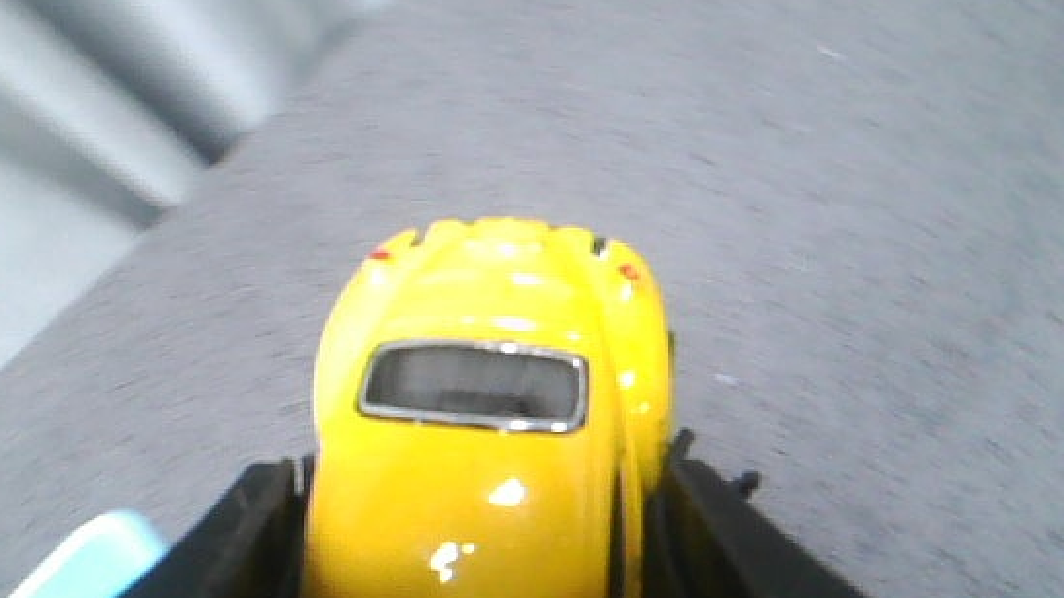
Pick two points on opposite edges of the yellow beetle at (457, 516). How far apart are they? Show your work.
Real size ≈ 3.8 cm
Edges: (309, 508), (640, 527)
Apparent size = √((640 − 309)² + (527 − 508)²) = 332 px
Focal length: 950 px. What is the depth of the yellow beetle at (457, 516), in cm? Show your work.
Distance from the camera = focal length × real size / apparent size = 950 × 3.8 / 332 = 10.9 cm
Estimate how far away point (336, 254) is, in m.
0.412
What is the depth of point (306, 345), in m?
0.395
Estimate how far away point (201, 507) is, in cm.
37.6
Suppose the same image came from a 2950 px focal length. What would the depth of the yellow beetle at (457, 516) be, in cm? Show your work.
Distance from the camera = focal length × real size / apparent size = 2950 × 3.8 / 332 = 33.8 cm
